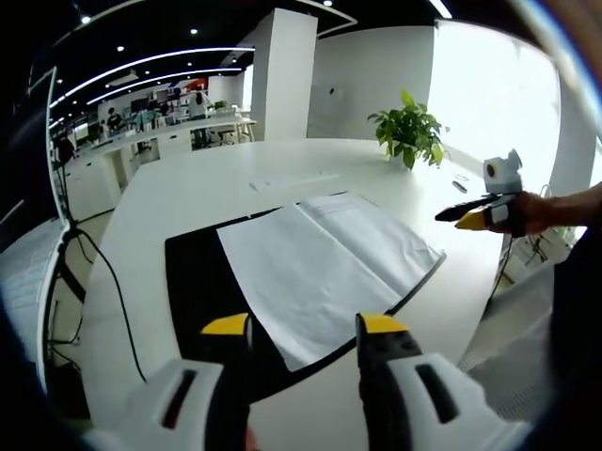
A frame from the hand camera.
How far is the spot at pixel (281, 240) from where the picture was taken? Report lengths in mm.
Maybe 349 mm.
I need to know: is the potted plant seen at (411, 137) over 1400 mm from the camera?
No.
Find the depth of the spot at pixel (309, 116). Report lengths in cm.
Estimated at 339.6 cm.
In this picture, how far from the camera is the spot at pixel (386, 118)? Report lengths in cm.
80.4 cm from the camera.
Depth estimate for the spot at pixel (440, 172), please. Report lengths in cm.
Somewhere near 96.0 cm.
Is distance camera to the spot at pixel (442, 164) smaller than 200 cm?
Yes.
